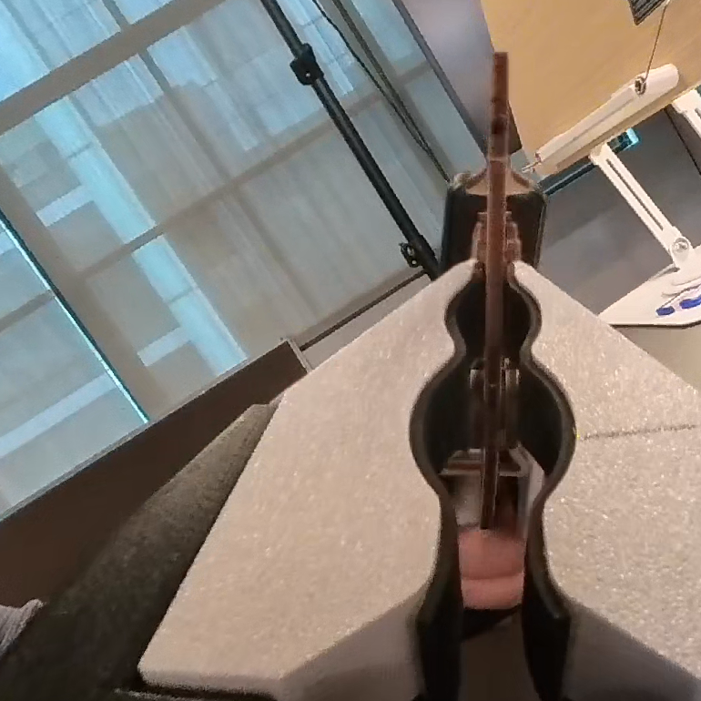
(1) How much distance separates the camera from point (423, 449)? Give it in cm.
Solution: Roughly 9.2 cm.
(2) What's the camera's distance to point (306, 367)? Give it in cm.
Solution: Roughly 291.3 cm.
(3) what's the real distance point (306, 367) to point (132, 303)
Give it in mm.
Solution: Roughly 756 mm.
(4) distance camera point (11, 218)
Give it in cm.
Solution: Roughly 314.6 cm.
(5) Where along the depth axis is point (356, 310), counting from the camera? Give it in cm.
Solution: Roughly 303.1 cm.
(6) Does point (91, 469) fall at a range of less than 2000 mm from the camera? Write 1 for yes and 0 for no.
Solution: 0
